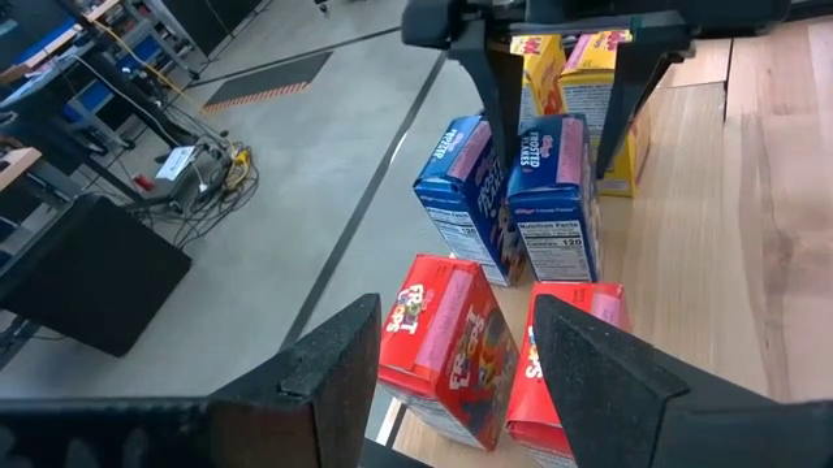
### Which way should I jog the tool to line it up with the blue cereal box at (461, 182), left or right?
Right.

### Which way should I jog the tool to line it up with the red box at (534, 423), left or right?
Right.

### Which way should I jog the tool to line it up with the yellow box at (586, 82), left or right?
Right.

### How much up-down offset separates the red box at (534, 423) from the TCP's approach line in the tool frame? In cm, please.
Down: 6.9 centimeters.

### How far is the yellow box at (586, 82) in front of your fingers, counting only the gripper's forward direction? In cm, please.
Roughly 20.7 centimeters.

### tcp to the red box at (534, 423) along the approach axis, how far
In cm, please.
Roughly 3.3 centimeters.

